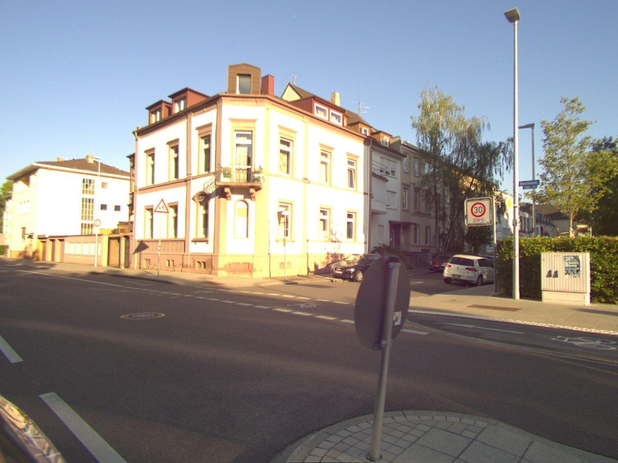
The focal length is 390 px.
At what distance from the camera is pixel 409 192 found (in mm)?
38876

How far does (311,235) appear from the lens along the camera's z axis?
2349cm

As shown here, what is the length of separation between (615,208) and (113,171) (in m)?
53.7

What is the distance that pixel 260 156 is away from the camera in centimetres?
2074

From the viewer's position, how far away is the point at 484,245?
4610cm

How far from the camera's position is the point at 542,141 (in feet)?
43.3

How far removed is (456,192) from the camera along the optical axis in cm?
3566

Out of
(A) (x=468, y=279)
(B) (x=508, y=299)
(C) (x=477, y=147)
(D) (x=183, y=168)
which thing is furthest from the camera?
(C) (x=477, y=147)

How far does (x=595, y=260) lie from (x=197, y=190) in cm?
1890

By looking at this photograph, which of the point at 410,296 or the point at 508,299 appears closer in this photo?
the point at 508,299

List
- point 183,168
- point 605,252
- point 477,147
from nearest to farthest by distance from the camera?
point 605,252, point 183,168, point 477,147

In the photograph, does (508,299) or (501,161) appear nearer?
(508,299)

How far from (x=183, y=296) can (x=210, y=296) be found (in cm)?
82

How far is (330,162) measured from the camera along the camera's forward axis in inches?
987

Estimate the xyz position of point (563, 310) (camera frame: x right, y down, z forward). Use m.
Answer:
(6.42, 1.94, 9.44)

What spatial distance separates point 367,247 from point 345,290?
42.8 feet

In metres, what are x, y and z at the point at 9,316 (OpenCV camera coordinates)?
(-6.21, 1.72, 8.33)

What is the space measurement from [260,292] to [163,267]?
12484 mm

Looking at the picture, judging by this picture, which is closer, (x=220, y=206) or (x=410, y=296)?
(x=410, y=296)

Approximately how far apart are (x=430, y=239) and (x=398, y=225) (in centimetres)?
726

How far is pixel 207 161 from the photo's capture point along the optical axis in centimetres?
2273

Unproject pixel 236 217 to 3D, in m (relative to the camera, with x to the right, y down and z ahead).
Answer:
(-3.85, -0.71, 20.86)

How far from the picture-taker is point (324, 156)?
2541cm
